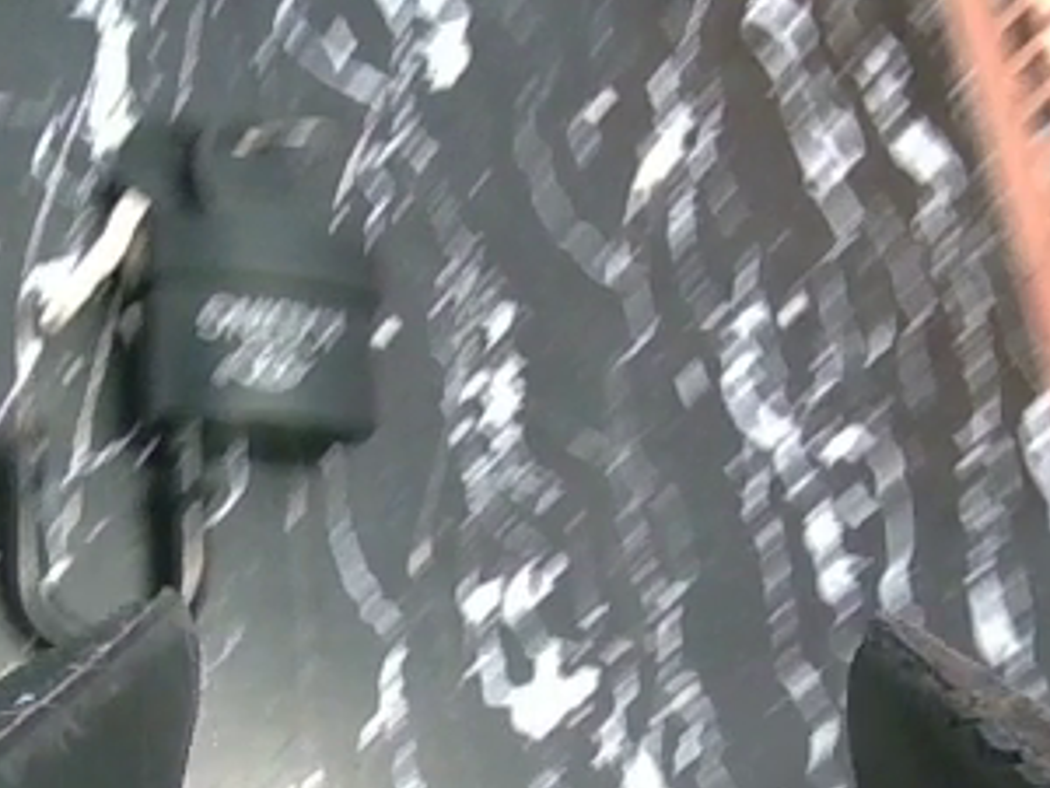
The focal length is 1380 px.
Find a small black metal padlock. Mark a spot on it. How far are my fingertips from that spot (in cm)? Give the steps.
Where the fingertips would meet: pixel (510, 650), depth ≈ 14.9 cm
Small black metal padlock: pixel (260, 299), depth ≈ 30.5 cm
Forward = object depth - fingertip depth = 30.5 - 14.9 = 15.6 cm
Right of the fingertips ≈ -5.7 cm
Down from the fingertips ≈ -5.8 cm
Total distance = √(forward² + right² + down²) = √(15.6² + (-5.7)² + (-5.8)²) = 17.6 cm
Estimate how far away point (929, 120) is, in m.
0.537
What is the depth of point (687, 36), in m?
0.471
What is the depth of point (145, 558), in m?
0.299
